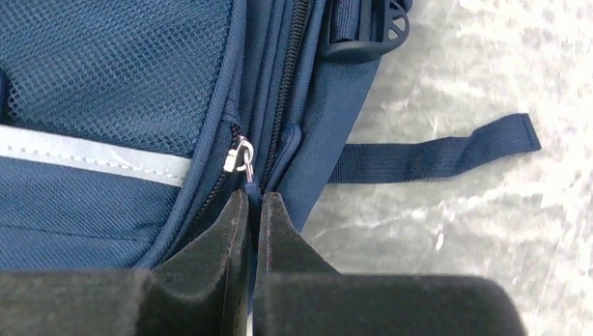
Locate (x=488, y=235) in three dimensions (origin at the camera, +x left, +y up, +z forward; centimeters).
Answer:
(-11.4, -4.0, 25.6)

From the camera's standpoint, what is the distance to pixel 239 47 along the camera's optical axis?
0.435 feet

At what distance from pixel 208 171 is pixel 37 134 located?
5.1 cm

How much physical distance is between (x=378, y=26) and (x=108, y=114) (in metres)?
0.105

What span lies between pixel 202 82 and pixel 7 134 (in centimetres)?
5.8

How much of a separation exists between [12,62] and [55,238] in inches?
2.17

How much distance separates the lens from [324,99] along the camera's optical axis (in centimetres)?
16.0

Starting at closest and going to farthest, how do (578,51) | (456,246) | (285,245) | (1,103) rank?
(285,245), (1,103), (456,246), (578,51)

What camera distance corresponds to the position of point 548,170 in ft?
0.877

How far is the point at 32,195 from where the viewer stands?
0.400 ft

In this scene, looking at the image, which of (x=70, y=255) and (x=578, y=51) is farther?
(x=578, y=51)

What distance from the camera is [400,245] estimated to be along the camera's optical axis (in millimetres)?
248

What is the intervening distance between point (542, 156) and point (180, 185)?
0.770 ft

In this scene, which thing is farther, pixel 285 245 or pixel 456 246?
pixel 456 246

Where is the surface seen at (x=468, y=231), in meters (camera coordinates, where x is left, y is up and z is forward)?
(-0.102, -0.037, 0.255)

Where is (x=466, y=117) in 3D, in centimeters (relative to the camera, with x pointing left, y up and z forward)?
(-10.5, 3.2, 26.3)

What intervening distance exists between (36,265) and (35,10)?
7.9 cm

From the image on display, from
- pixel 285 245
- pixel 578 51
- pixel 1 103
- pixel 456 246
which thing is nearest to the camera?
pixel 285 245

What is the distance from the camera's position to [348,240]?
244 mm

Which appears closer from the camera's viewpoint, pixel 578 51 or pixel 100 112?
pixel 100 112

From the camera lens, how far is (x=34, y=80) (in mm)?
118

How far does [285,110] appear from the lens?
0.152m

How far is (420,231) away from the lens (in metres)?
0.251
